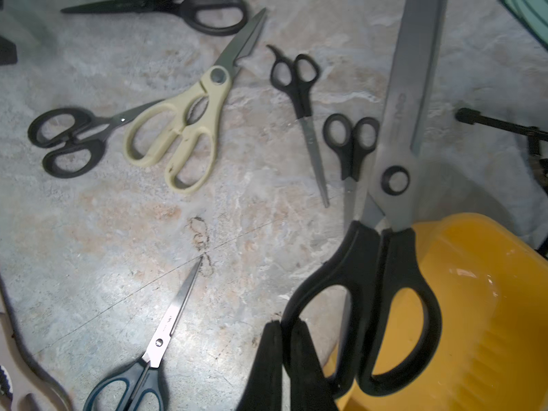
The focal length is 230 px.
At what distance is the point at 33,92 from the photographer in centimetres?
21.4

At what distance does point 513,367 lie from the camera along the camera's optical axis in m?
0.214

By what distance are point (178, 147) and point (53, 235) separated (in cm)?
13.4

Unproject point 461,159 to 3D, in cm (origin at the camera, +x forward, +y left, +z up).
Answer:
(26.4, -22.1, 5.0)

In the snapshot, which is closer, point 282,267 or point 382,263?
point 382,263

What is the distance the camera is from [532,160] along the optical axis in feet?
0.845

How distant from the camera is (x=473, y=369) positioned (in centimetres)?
24.0

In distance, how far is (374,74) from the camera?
25.1cm

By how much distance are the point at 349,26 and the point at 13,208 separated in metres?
0.367

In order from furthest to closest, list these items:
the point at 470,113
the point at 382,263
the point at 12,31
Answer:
the point at 470,113 > the point at 12,31 > the point at 382,263

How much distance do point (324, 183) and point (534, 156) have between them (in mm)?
251

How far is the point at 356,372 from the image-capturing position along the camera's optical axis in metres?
0.092

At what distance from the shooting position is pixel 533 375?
0.199 metres

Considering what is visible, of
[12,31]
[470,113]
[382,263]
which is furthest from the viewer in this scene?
[470,113]

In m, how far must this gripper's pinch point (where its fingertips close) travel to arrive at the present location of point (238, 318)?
0.155

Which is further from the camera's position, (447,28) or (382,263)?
(447,28)

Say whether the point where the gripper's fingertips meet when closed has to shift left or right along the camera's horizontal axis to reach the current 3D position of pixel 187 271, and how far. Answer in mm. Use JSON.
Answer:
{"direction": "left", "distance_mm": 88}

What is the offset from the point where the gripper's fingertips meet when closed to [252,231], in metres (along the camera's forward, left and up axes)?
(0.141, 0.025, 0.025)

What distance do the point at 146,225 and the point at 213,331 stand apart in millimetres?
117

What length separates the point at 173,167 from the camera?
0.227 metres

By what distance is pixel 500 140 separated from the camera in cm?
27.0

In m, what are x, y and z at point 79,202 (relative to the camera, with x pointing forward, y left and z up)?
(0.219, 0.178, 0.002)

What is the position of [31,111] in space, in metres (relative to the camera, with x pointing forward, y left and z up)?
(0.214, 0.218, 0.079)

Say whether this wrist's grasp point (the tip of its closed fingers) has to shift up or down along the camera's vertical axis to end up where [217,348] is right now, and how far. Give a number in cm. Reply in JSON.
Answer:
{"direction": "down", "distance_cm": 8.2}

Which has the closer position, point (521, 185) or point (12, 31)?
point (12, 31)

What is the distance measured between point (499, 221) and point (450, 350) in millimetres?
154

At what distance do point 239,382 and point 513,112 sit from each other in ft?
1.410
